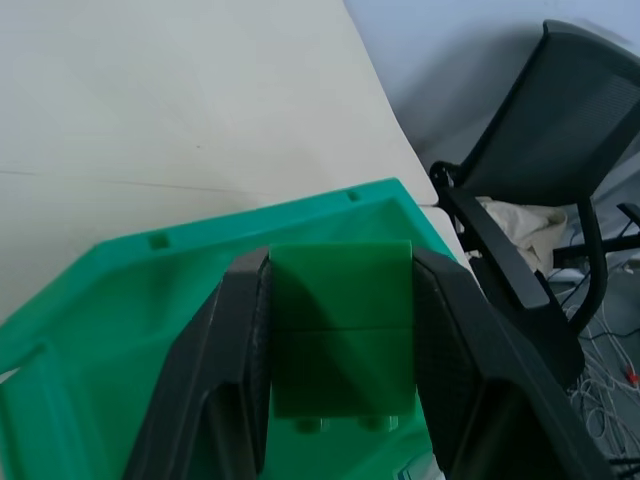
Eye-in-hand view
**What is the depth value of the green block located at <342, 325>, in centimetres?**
Around 8.6 centimetres.

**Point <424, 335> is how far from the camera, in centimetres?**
Close to 7.9 centimetres.

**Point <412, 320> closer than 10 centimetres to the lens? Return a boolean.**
True

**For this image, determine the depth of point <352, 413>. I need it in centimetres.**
It's about 8.8 centimetres away.

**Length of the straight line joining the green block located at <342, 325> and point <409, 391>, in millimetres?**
Approximately 21 millimetres.

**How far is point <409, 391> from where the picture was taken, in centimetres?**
8.7 centimetres, roughly.

